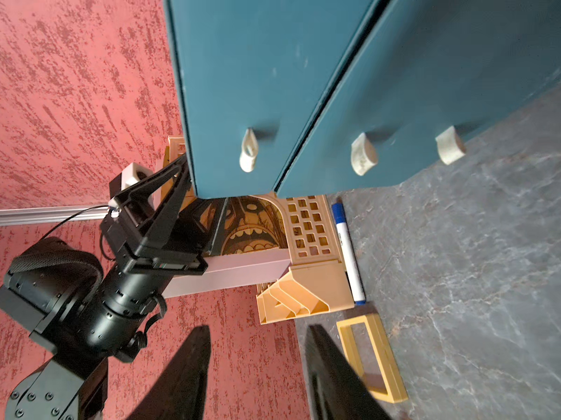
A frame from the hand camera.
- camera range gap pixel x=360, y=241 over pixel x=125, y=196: 16.1 cm
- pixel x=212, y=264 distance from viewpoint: 36.1 cm
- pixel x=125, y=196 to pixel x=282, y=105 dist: 16.7 cm
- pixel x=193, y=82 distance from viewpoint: 10.1 cm
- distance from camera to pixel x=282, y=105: 12.6 cm
